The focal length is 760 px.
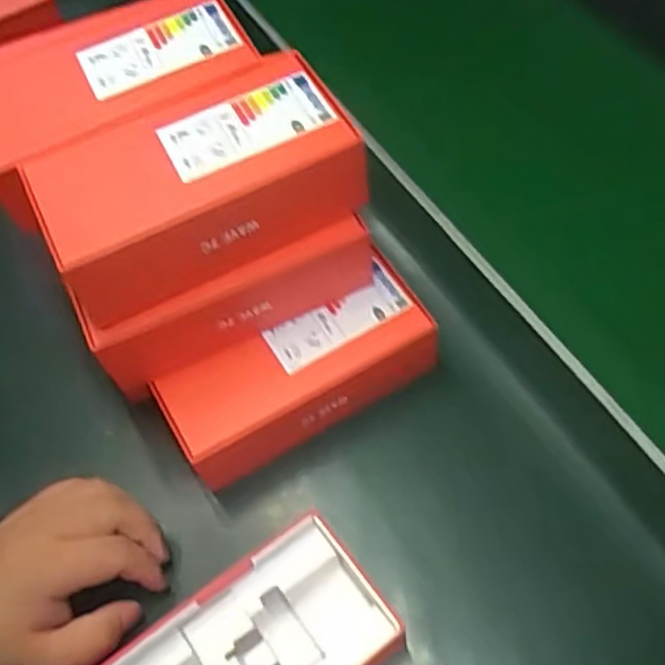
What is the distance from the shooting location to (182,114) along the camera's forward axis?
0.461m

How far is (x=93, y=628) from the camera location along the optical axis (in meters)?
0.441

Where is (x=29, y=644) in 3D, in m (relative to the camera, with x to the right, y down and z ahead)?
(-0.171, 0.177, 0.428)

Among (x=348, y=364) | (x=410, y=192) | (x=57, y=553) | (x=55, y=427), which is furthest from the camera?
(x=410, y=192)

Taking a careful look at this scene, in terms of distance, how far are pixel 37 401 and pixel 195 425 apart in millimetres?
148

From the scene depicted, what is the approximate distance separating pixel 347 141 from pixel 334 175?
0.86 inches

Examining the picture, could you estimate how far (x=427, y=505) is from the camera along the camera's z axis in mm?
516

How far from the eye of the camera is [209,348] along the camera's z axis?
494 millimetres

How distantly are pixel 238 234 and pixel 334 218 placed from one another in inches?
2.45

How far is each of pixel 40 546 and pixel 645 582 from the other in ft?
1.258

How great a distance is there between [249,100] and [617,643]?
41.5 cm

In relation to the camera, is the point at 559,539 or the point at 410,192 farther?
the point at 410,192

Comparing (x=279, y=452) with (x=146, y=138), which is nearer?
(x=146, y=138)

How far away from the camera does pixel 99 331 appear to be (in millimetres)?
448

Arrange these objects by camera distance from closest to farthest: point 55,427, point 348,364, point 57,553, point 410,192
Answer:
point 57,553, point 348,364, point 55,427, point 410,192

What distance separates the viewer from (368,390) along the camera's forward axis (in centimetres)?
52.3

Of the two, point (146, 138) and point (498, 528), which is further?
point (498, 528)

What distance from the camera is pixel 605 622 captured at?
0.494m

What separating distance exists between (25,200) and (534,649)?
42.9 cm

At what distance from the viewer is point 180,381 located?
0.493 m

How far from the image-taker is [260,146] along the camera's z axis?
1.444ft

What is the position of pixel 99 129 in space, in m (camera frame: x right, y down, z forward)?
(-0.137, -0.119, 0.458)

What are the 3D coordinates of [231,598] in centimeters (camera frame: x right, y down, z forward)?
(-5.8, 15.3, 43.3)
